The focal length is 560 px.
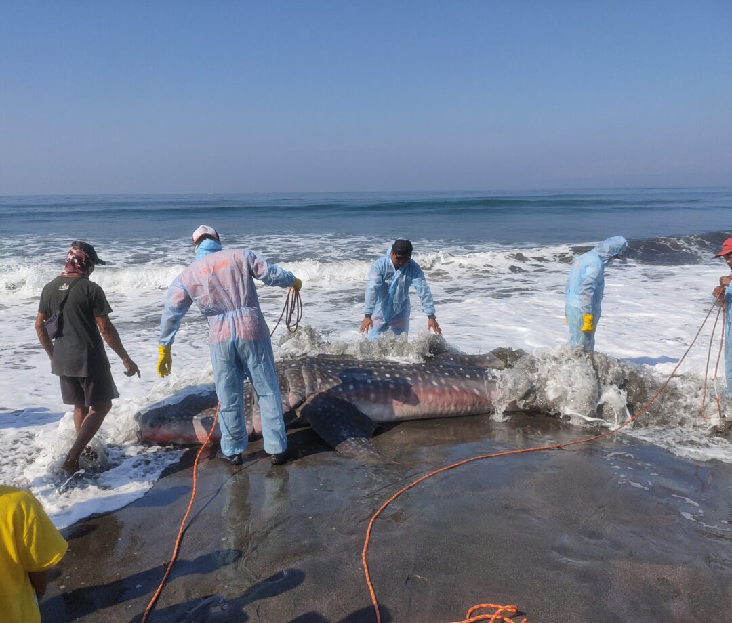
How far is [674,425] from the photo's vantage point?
573 centimetres

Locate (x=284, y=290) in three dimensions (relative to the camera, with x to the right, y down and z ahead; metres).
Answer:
(-2.21, -0.56, 15.08)

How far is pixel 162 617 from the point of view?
119 inches

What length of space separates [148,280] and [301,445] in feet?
42.1

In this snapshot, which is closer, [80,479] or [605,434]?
[80,479]

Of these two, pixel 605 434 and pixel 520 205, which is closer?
pixel 605 434

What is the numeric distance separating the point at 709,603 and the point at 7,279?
17853mm

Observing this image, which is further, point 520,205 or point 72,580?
point 520,205

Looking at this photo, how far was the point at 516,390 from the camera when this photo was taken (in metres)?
6.12

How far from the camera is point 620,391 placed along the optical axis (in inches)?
237

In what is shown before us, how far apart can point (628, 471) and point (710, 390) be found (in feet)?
7.27

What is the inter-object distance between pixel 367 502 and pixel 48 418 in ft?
13.0

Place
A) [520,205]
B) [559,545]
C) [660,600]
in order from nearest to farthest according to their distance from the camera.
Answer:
[660,600] → [559,545] → [520,205]

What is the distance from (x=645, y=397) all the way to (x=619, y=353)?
265 cm

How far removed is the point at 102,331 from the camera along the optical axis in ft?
14.7

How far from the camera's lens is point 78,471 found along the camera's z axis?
15.2 ft

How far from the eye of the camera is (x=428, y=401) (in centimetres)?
608

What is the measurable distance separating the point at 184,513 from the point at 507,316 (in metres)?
8.22

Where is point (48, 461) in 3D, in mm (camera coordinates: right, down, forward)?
(-2701, 1277, 4738)

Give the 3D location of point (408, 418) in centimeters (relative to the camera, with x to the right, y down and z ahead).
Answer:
(46, 116, 606)

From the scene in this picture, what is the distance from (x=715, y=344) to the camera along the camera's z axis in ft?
27.9

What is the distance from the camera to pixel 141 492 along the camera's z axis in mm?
4508

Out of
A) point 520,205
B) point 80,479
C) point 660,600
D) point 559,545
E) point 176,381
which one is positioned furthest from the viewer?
point 520,205
